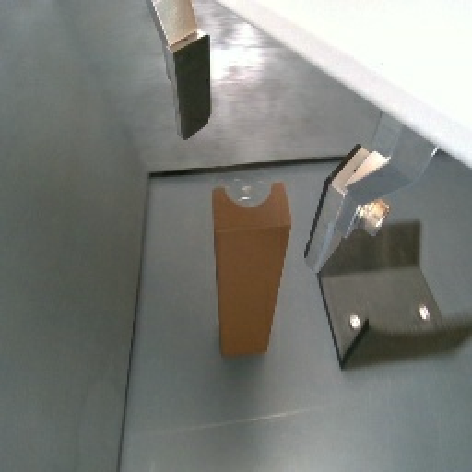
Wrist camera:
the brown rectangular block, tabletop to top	150 mm.
